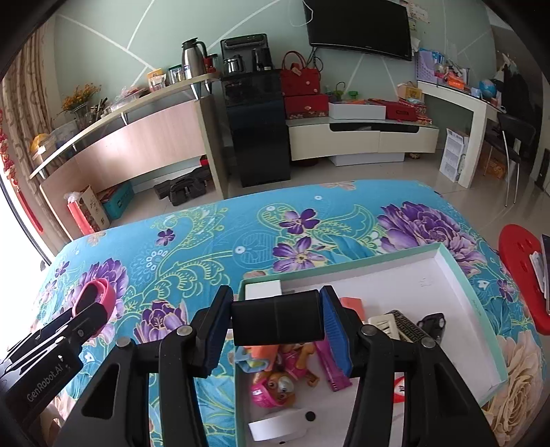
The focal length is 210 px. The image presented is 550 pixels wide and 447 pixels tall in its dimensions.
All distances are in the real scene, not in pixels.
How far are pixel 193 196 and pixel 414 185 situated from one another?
115.5 centimetres

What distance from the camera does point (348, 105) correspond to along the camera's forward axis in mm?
1098

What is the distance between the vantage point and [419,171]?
51.37 inches

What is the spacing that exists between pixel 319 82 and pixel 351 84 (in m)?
0.354

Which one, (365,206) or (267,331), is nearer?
(267,331)

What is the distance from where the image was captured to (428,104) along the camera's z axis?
4.071 ft

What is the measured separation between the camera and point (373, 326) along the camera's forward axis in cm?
7.4

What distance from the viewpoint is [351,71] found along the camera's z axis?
45.76 inches

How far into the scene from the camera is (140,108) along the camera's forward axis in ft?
3.633

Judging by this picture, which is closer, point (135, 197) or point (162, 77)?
point (162, 77)

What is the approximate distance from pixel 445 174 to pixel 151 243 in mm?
1909

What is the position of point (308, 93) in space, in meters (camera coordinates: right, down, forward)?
(0.226, -0.947, 1.145)

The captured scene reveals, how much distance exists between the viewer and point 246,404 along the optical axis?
15.8cm

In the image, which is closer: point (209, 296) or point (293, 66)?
point (209, 296)

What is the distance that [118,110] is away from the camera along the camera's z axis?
61.4 cm

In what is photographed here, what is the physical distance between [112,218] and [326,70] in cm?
193.1

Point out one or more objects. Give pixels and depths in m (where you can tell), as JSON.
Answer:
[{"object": "box", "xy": [461, 289]}, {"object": "toy pup", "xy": [278, 381], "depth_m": 0.152}, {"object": "black block", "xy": [277, 321], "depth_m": 0.100}, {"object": "white charger", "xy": [262, 289], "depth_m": 0.238}, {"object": "small black car", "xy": [431, 321], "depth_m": 0.160}]

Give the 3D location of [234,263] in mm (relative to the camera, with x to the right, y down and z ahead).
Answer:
(-57, 39, 303)
